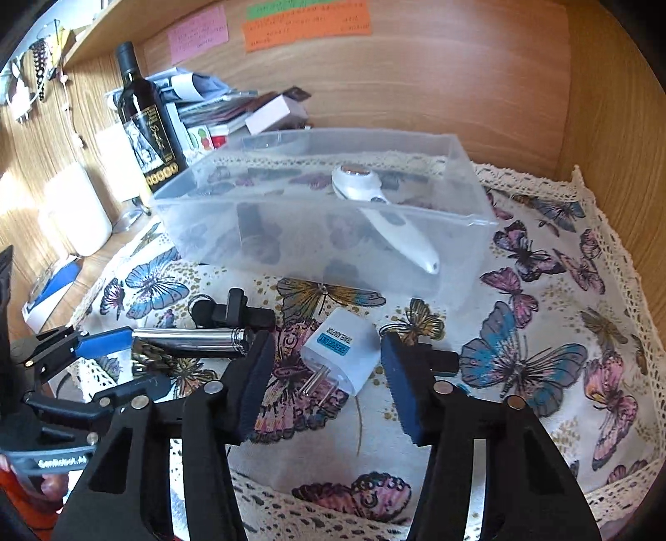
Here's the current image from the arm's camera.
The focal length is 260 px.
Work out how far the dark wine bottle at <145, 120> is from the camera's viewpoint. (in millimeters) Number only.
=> 236
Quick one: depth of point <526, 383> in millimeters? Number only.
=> 110
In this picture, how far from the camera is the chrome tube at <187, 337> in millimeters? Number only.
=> 143
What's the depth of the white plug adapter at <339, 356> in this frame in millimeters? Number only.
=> 111
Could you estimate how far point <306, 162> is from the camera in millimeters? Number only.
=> 323
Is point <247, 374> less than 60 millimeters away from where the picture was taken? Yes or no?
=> no
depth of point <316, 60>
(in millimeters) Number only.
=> 288
